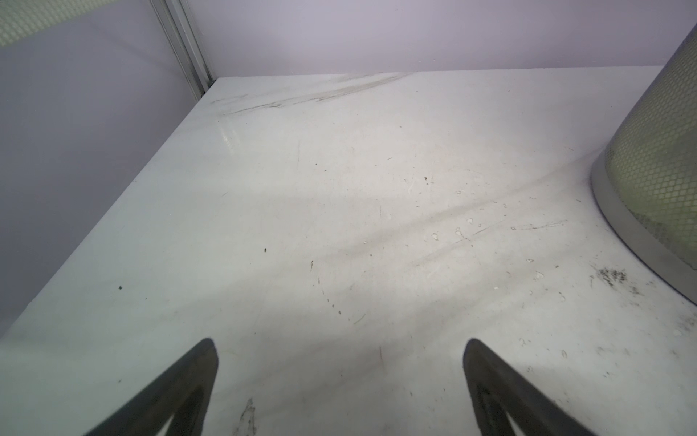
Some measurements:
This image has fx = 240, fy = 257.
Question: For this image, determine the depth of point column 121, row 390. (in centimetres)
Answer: roughly 14.1cm

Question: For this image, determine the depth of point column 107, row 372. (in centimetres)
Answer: roughly 14.7cm

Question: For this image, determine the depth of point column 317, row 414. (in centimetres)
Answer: roughly 12.9cm

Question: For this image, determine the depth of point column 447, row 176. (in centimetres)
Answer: roughly 23.0cm

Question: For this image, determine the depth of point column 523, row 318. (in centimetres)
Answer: roughly 15.1cm

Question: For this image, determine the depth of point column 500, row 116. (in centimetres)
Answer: roughly 28.4cm

